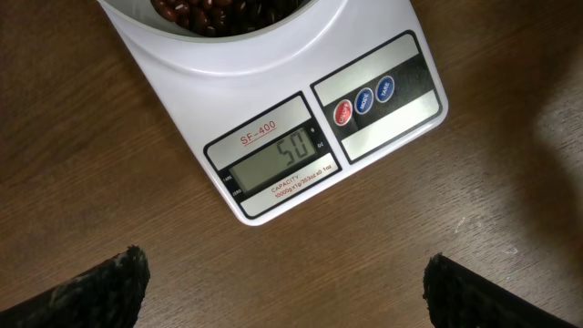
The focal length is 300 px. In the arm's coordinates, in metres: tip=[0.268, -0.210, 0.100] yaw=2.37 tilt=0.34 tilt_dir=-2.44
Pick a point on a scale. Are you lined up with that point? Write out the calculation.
Scale: pixel (301, 137)
Spot straight below the gripper: (285, 201)
Offset right in the picture ≈ 0.009 m
Offset up in the picture ≈ 0.041 m
Picture right, in the arm's axes = (cos(yaw), sin(yaw)) = (cos(2.37), sin(2.37)) = (-0.717, 0.697)
Picture up, in the arm's axes = (-sin(yaw), cos(yaw)) = (-0.697, -0.717)
Move = offset right × picture right + offset up × picture up = 0.009 × (-0.717, 0.697) + 0.041 × (-0.697, -0.717) = (-0.035, -0.023) m
Goal = tip + move = (0.268, -0.210) + (-0.035, -0.023) = (0.233, -0.233) m
Distance to move = √((-0.035)² + (-0.023)²) = 0.042 m
Lined up (within 0.02 m)? 0.042 ≥ 0.02, so no
